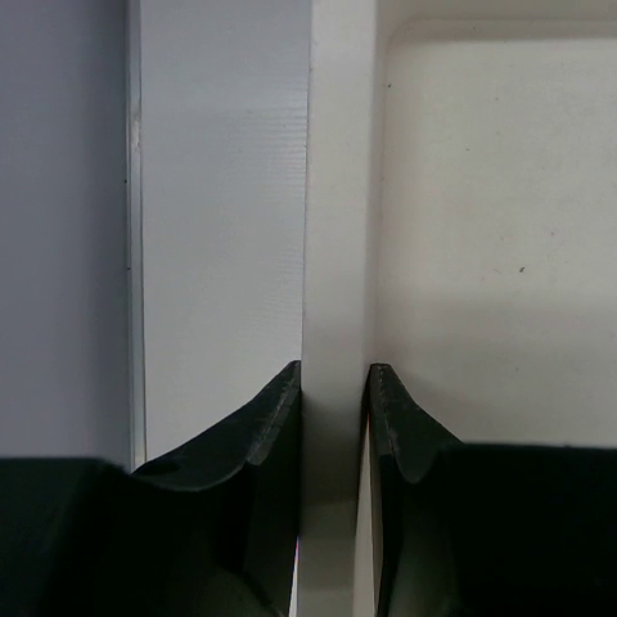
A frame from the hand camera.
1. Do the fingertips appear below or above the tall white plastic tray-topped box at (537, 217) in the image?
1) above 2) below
2) below
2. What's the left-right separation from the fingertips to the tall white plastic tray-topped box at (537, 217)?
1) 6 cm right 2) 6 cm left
1) 6 cm right
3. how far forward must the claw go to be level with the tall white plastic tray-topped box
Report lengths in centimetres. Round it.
3 cm
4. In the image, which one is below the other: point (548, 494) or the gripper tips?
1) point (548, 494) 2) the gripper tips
1) point (548, 494)
